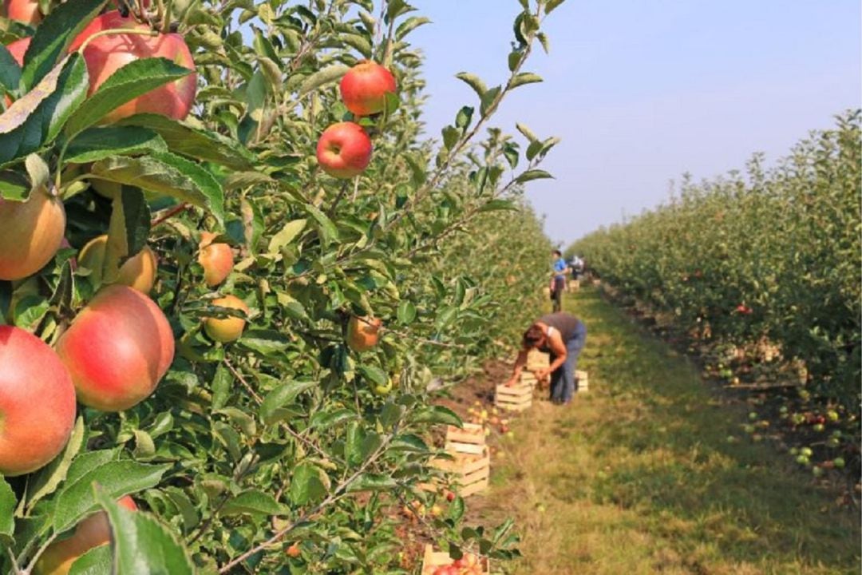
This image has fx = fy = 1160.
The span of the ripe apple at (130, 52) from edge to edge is eight centimetres.
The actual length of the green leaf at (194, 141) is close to nine centimetres.
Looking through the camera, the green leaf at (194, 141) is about seventy-three centimetres away.
